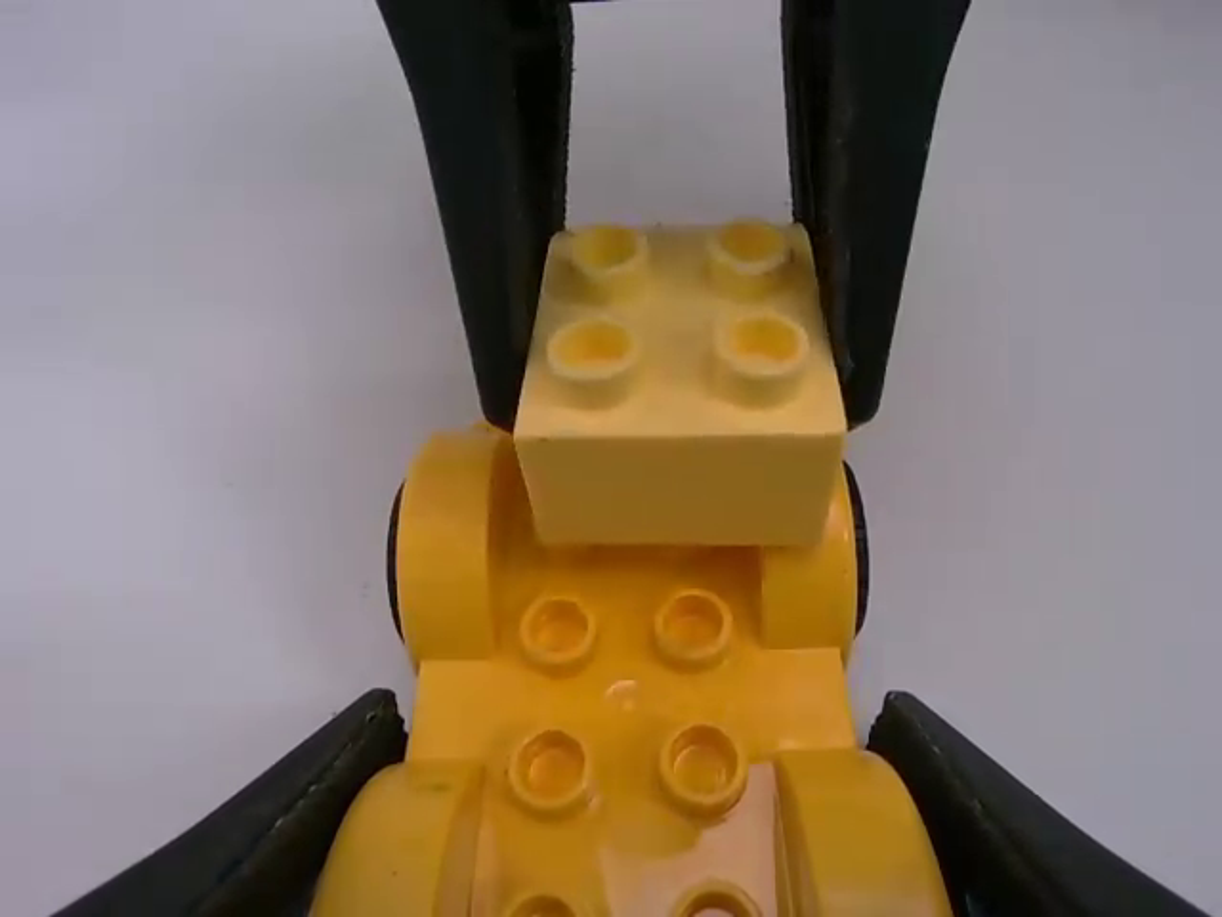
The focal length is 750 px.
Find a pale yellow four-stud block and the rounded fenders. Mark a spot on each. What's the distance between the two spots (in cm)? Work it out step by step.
Pale yellow four-stud block: at (680, 411), depth ≈ 7.6 cm
Rounded fenders: at (445, 556), depth ≈ 9.0 cm
Difference across the image ≈ 3.2 cm
Depth difference = 9.0 - 7.6 = 1.4 cm
Distance = √(difference across the image² + depth difference²) = √(3.2² + 1.4²) = 3.5 cm
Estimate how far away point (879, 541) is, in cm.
12.1
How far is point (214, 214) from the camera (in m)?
0.184
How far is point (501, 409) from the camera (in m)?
0.085
